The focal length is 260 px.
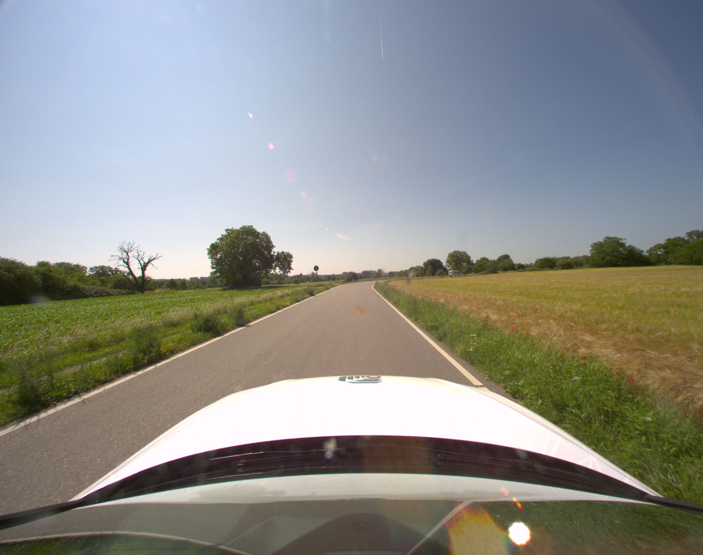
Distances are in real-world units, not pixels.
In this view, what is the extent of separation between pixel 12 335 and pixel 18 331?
112 inches

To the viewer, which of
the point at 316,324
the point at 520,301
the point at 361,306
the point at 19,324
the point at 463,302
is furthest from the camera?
the point at 19,324

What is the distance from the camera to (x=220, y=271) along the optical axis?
59.6 metres

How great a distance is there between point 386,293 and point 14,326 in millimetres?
23804

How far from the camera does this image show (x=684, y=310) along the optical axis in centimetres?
806

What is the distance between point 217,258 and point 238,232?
285 inches

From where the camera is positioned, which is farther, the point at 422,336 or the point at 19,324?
the point at 19,324

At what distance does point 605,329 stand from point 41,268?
74807mm

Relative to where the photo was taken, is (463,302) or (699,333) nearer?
(699,333)

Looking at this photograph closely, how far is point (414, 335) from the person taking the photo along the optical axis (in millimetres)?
6866

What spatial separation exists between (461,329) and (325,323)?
4421 millimetres

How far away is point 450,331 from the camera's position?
6298 millimetres

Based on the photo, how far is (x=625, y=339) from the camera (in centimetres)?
444

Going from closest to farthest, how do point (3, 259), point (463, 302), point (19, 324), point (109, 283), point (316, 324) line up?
point (316, 324)
point (463, 302)
point (19, 324)
point (3, 259)
point (109, 283)

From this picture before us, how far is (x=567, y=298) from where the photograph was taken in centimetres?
1254

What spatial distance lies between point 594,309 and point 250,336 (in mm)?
10878

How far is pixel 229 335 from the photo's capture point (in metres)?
7.14

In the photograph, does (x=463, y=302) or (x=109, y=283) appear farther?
(x=109, y=283)

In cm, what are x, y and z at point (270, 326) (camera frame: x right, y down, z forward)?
(-274, 160, 842)

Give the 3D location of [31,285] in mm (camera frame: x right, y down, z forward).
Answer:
(-50054, 1410, 40480)

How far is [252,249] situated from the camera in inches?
2227

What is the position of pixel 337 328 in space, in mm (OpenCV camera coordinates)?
(-580, 1564, 7934)

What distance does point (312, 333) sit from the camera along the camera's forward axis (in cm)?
728
